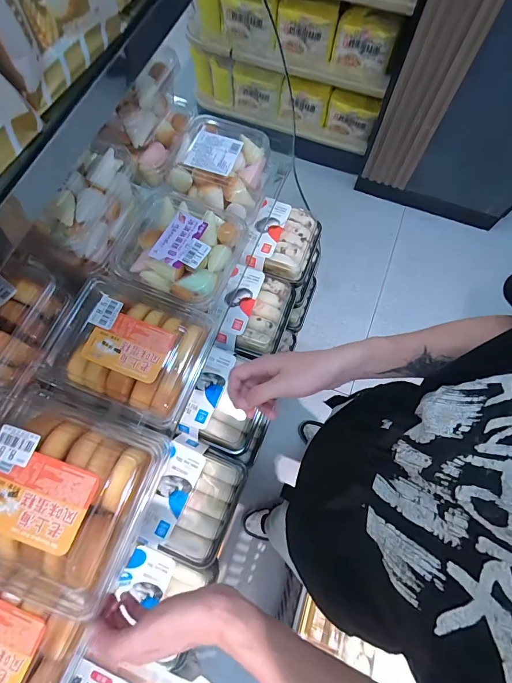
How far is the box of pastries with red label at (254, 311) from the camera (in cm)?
64.1
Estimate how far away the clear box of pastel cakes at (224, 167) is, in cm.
55.1
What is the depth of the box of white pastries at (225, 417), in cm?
59.2
